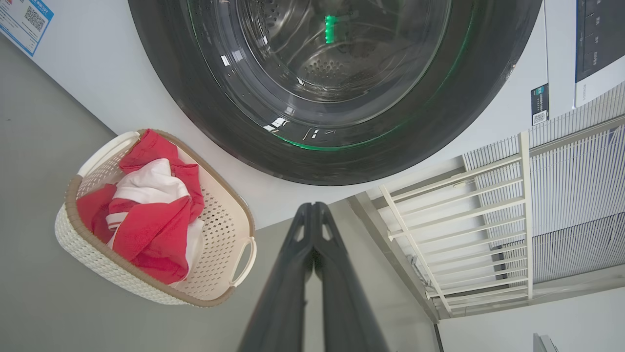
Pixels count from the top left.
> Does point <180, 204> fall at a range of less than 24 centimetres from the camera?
No.
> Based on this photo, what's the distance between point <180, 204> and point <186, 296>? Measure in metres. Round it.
0.16
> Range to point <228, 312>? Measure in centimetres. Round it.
59
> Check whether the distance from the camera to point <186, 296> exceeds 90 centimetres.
No.
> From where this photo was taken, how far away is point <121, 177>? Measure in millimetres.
454
